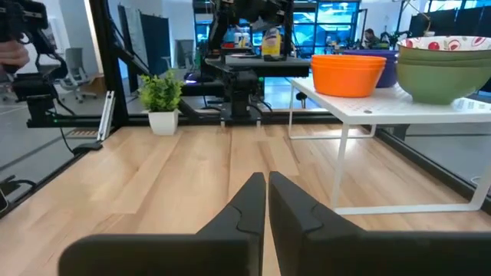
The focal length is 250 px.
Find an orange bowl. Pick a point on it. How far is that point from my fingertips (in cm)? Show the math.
Where the fingertips would meet: at (267, 182), depth: about 10.9 cm
Orange bowl: at (348, 83), depth: about 38.7 cm
Ahead = object depth - fingertip depth = 38.7 - 10.9 = 27.8 cm
Right of the fingertips: about 15.3 cm
Down from the fingertips: about -10.7 cm
Total distance = sqrt(ahead^2 + right^2 + down^2) = sqrt(27.8^2 + 15.3^2 + (-10.7)^2) = 33.5 cm
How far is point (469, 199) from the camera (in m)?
0.397
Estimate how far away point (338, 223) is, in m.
0.063
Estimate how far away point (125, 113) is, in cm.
73.4
